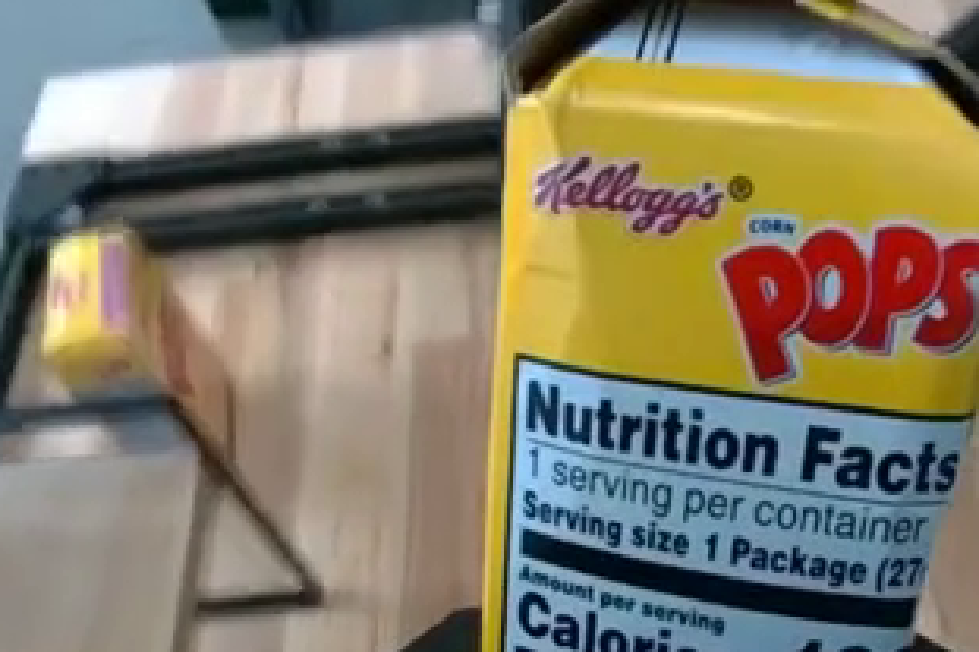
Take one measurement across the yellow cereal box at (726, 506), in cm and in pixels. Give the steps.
Physical size ≈ 3.5 cm
Opposite edges: (490, 495), (939, 517)
Size in pixels = √((939 - 490)² + (517 - 495)²) = 450 px
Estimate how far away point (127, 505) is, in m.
0.376
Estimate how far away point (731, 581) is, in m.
0.079
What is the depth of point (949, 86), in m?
0.074
